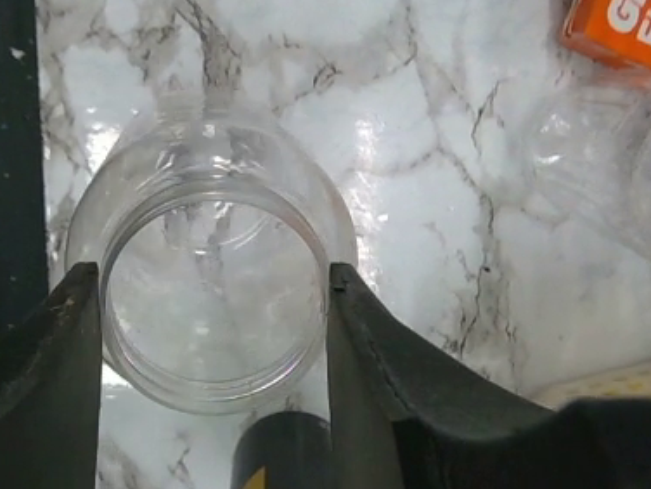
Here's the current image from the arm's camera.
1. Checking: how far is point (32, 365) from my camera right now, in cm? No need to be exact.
9 centimeters.
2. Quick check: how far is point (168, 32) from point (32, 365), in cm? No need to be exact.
22 centimeters.
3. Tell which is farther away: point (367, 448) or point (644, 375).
Point (644, 375).
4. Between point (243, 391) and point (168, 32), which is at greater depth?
Point (168, 32).
